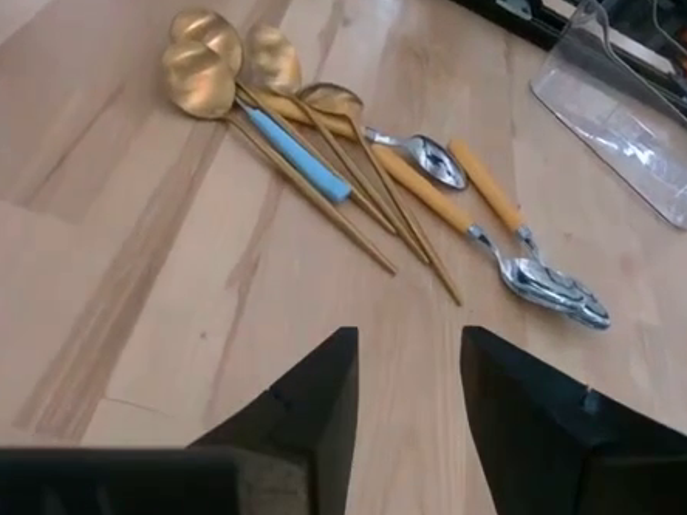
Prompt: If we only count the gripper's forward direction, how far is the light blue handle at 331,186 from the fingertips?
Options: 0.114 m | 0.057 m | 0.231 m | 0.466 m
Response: 0.231 m

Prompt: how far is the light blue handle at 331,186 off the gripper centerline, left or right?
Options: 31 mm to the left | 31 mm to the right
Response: 31 mm to the left

